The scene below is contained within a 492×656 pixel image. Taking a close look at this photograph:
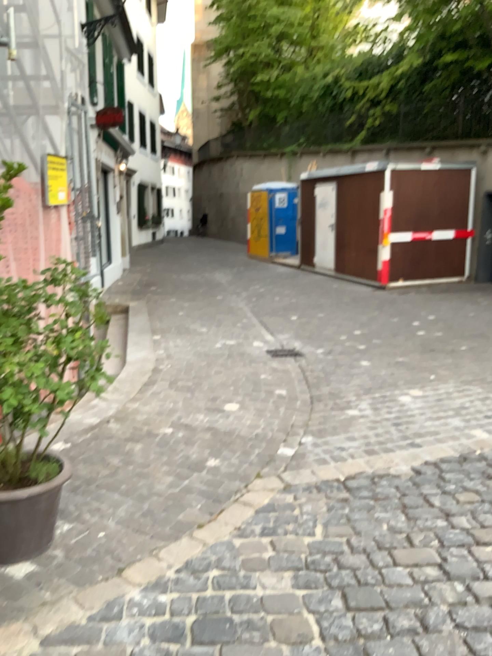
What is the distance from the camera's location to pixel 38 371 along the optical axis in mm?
2152

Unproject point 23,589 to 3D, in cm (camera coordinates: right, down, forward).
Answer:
(-90, 106, 224)

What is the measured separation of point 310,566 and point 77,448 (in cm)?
184

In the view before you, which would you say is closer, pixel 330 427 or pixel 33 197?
pixel 330 427

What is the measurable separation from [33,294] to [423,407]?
10.7 feet

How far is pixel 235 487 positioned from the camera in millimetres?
3189

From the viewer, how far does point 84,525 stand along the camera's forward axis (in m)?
2.71

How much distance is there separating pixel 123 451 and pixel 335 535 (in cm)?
153

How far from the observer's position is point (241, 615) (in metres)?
2.13

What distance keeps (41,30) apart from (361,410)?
3983 mm

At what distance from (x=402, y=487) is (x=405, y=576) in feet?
2.81

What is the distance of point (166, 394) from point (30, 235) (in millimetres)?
1674

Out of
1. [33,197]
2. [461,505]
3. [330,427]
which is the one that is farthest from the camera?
[33,197]

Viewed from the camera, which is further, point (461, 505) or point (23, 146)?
point (23, 146)

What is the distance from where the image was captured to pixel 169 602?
7.20 feet

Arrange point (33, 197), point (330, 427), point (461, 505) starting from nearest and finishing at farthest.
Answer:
point (461, 505) → point (330, 427) → point (33, 197)

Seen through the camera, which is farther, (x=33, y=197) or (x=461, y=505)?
(x=33, y=197)

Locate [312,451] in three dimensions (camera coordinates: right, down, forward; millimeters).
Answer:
(438, 834, 3695)

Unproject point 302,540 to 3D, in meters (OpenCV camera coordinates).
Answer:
(0.27, 1.03, 2.67)

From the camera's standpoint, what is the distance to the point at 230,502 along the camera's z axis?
3021 millimetres

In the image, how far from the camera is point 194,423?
4.10 metres

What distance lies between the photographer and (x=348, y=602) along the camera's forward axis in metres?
2.23

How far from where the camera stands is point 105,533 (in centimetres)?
266
